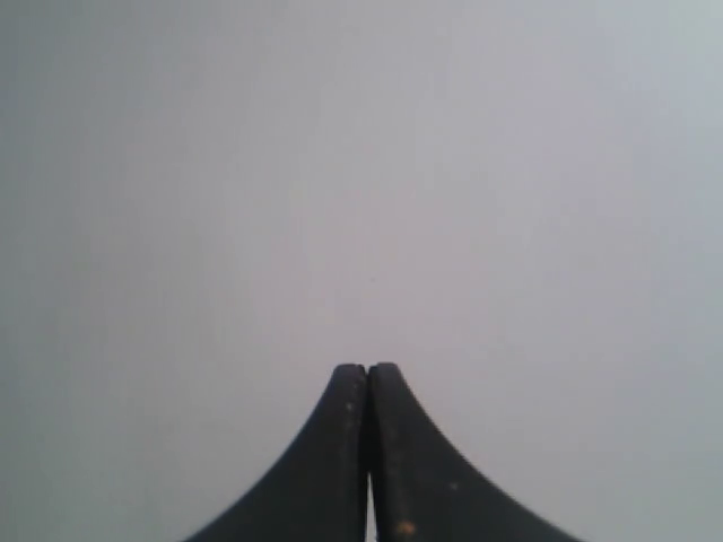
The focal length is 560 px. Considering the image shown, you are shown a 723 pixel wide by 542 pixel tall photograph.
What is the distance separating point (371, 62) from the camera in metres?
0.367

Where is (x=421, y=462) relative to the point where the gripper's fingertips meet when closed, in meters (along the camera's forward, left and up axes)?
(-0.042, -0.007, 0.004)

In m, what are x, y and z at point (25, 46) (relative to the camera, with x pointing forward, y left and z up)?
(0.405, 0.241, 0.146)

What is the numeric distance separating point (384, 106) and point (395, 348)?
15.9 centimetres

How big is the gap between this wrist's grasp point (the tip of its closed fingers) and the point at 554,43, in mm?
305

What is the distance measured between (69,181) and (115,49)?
9.9 centimetres

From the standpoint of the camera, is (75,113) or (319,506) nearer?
(319,506)

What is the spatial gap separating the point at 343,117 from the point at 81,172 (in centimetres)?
19.3

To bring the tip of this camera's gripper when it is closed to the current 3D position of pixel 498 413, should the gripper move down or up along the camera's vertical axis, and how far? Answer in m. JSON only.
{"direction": "down", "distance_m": 0.071}

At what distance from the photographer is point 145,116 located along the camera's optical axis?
39.3 centimetres

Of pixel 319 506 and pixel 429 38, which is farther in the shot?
pixel 429 38

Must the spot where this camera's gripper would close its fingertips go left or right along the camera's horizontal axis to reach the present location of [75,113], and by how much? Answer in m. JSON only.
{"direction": "left", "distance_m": 0.204}

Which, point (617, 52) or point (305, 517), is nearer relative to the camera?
point (305, 517)

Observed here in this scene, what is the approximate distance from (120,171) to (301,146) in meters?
0.132

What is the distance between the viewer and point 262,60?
378 millimetres

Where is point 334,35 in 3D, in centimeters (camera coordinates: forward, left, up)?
(37.1, 1.7, 14.2)

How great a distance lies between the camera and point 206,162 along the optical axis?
38.6 centimetres

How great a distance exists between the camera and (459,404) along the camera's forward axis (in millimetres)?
359

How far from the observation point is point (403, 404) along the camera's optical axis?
0.096 meters

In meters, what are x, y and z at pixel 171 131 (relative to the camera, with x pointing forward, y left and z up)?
(0.390, 0.132, 0.082)

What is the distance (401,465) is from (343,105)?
0.318 metres

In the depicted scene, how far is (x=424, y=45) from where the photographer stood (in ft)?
1.188

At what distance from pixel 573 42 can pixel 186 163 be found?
10.42 inches

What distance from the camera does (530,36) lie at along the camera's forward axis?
13.87 inches

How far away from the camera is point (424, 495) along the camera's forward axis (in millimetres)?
70
